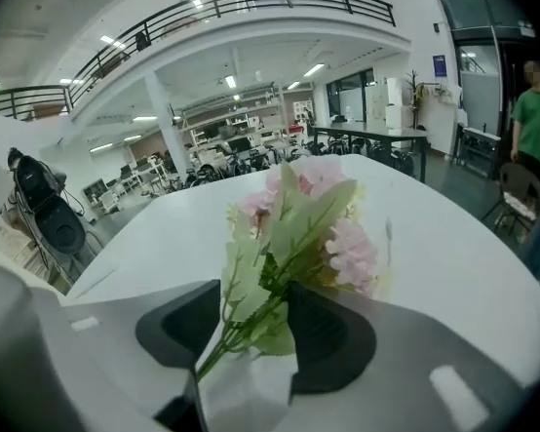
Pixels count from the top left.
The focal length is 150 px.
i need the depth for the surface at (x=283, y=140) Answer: The surface at (x=283, y=140) sits about 2.88 m away.
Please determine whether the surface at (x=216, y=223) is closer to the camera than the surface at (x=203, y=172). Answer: yes
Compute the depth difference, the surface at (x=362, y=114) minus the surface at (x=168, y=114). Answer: I'd say 2.03 m.
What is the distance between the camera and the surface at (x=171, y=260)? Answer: 0.19 m or so.
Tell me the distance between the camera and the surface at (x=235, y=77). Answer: It's roughly 3.11 m from the lens.
